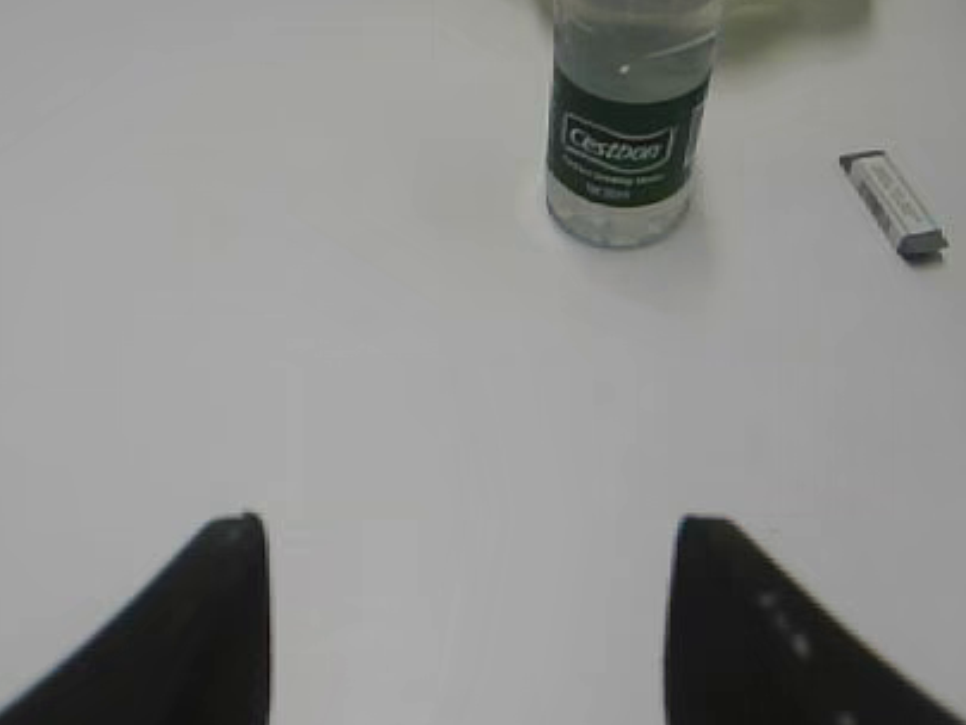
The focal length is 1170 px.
Where along the depth axis is the bottle at (635, 44), counting from the camera?
Answer: 40.1 cm or so.
Is the bottle at (635, 44) on the left or right of the gripper as seen in the photo?
Answer: For the bottle at (635, 44), it's right.
